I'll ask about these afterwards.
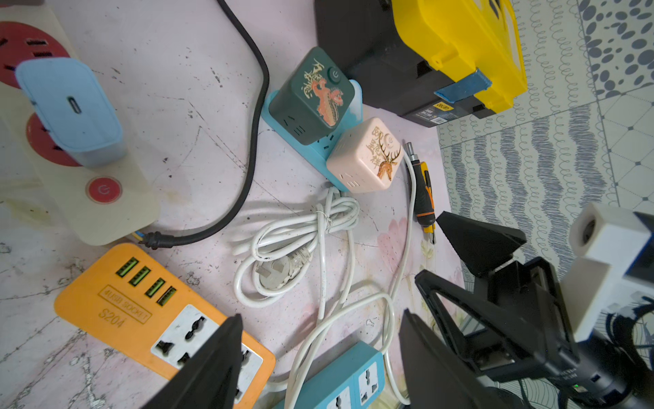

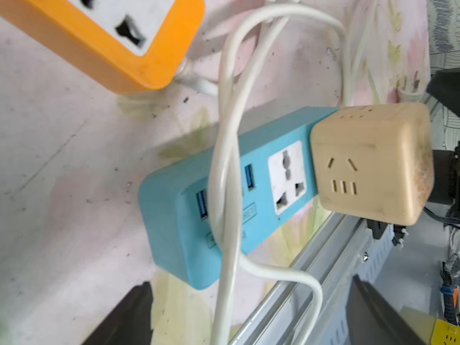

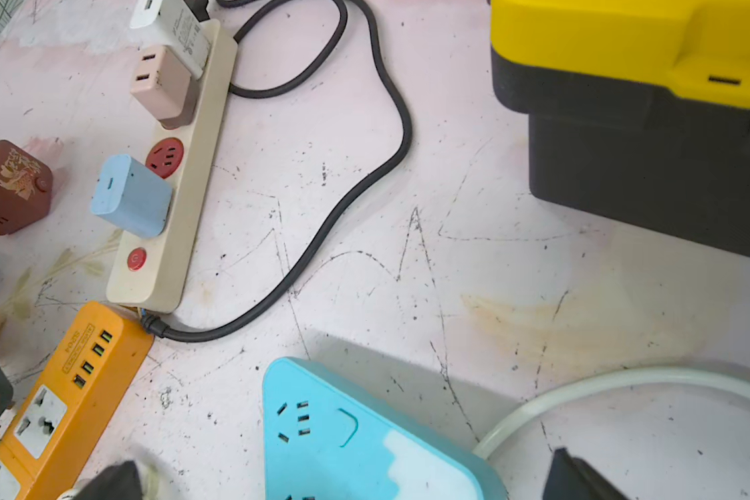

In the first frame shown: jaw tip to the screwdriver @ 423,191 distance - 38.8 centimetres
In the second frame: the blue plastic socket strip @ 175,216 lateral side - Left
